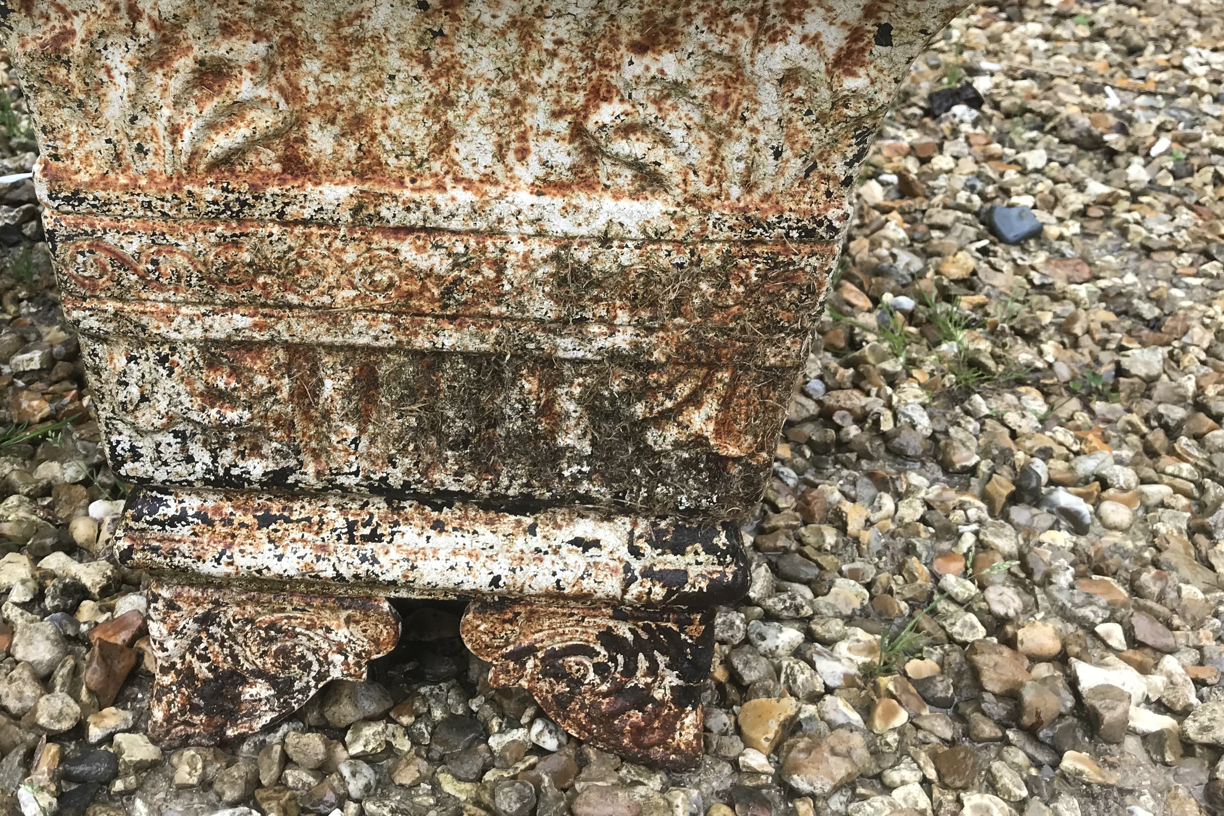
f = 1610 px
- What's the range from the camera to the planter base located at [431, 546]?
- Estimated at 23.5 inches.
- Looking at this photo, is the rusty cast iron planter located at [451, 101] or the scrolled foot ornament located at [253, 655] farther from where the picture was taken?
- The scrolled foot ornament is deeper.
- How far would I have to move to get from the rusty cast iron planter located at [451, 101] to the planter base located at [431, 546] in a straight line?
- Approximately 7.1 inches.
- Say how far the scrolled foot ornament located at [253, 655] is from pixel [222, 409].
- The distance is about 4.4 inches.
